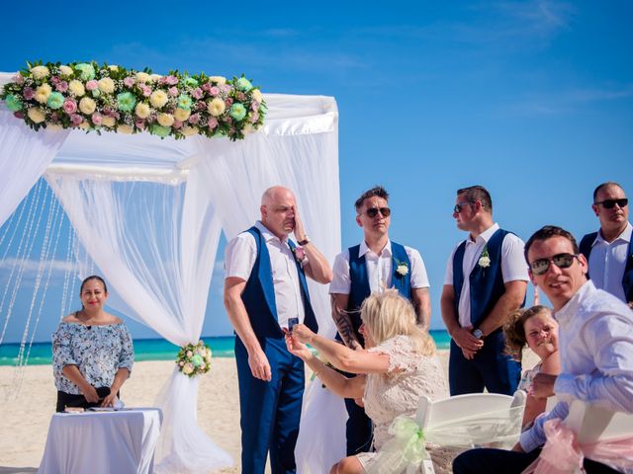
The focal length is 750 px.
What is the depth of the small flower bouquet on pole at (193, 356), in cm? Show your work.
Edge pixels: (193, 343), (193, 376)
Actual size ≈ 27.3 cm
Size in pixels = 376 - 343 = 33 px
Distance = focal length * actual size / size in pixels = 750 * 27.3 / 33 = 620.5 cm
